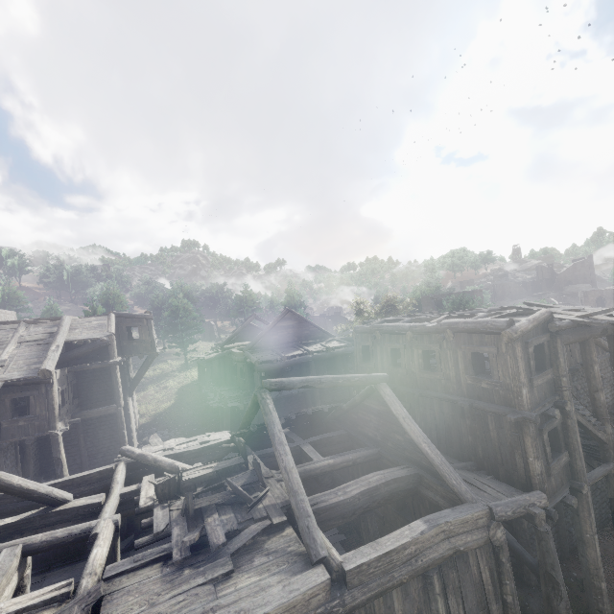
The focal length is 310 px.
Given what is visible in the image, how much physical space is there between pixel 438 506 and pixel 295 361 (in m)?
15.1

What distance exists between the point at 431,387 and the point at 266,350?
1452cm

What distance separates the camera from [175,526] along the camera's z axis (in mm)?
8070

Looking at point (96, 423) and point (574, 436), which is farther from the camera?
point (96, 423)

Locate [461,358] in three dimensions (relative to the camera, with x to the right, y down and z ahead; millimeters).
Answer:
(5899, 1954, 11688)

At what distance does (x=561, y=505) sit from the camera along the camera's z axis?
13195mm

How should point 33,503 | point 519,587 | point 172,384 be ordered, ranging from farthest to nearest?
1. point 172,384
2. point 519,587
3. point 33,503

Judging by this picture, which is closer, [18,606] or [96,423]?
[18,606]

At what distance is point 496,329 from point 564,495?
558cm

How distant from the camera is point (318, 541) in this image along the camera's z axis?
22.7ft

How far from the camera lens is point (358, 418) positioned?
1359 cm

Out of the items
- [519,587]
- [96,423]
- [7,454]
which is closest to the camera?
[519,587]

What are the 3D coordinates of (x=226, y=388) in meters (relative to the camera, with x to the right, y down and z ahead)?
(-6.95, 7.03, 26.64)

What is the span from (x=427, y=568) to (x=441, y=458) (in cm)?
306

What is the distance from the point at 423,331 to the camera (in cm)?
1324

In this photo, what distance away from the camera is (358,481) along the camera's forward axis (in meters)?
9.70

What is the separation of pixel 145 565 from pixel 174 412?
20478 millimetres

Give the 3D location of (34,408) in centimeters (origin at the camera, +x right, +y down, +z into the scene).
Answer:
(-1336, 495, 1502)

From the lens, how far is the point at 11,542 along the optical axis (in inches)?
316

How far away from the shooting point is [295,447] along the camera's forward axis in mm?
12812

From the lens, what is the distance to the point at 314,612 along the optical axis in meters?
6.02

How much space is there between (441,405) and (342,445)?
4606 mm

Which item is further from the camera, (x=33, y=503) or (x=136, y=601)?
(x=33, y=503)
